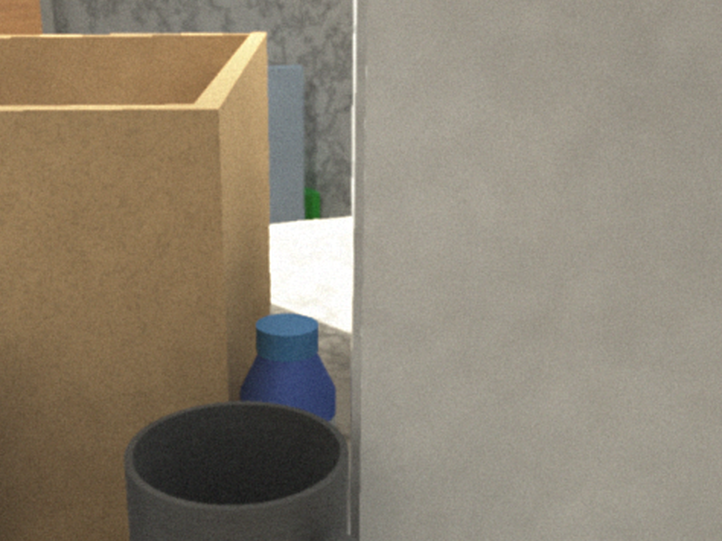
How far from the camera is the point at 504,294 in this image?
0.36 meters

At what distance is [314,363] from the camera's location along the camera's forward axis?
0.47 meters

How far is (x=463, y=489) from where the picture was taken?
38.1 cm

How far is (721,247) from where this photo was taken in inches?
13.84

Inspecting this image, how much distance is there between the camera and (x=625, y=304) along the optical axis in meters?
0.36

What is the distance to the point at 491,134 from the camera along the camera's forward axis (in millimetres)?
339

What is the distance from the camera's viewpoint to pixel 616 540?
38.8cm

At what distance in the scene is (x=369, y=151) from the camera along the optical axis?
0.34m

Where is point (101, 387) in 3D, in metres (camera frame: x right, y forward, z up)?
(-0.116, 0.430, -0.052)

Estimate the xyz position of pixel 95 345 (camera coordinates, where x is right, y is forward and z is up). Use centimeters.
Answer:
(-11.7, 42.4, -3.3)

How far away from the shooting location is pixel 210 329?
0.42m
